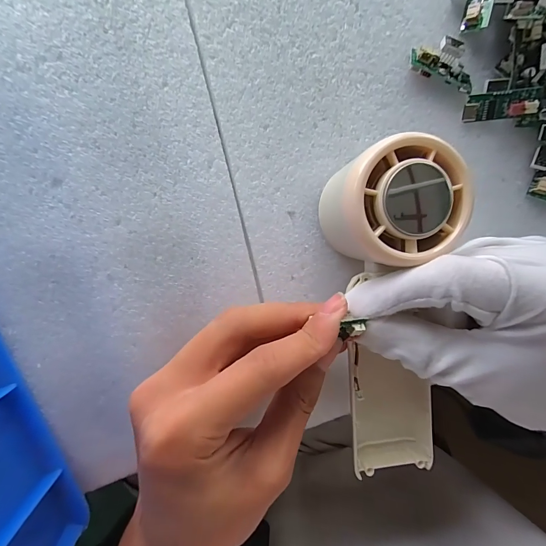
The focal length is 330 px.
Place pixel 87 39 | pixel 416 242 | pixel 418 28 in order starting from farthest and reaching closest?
pixel 418 28 > pixel 87 39 > pixel 416 242

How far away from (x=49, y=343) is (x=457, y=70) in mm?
262

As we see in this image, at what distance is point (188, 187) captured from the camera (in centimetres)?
17.6

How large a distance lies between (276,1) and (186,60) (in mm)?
57

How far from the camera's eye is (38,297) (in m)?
0.171

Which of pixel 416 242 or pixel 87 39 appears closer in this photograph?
pixel 416 242

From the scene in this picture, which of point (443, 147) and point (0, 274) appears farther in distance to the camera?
point (0, 274)

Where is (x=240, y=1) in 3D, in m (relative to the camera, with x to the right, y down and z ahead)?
(-0.017, -0.139, 0.171)

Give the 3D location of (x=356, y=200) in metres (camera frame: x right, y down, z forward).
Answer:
(0.034, -0.030, 0.136)

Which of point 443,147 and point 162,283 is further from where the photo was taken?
point 162,283

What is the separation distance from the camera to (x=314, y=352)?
13.6 centimetres

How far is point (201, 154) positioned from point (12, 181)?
0.307 feet

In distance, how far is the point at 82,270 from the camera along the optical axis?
17.2 cm

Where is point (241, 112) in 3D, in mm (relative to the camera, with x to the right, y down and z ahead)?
(-17, -84, 176)

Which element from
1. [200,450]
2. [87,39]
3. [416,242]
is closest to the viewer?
[200,450]

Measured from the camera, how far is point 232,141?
0.578 ft

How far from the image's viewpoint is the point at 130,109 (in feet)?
0.555

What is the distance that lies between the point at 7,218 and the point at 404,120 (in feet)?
0.706

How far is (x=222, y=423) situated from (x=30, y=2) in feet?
0.696

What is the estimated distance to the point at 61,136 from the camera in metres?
0.165

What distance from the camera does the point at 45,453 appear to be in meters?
0.171

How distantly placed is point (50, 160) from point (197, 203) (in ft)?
0.245

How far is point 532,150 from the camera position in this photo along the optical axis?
0.654ft
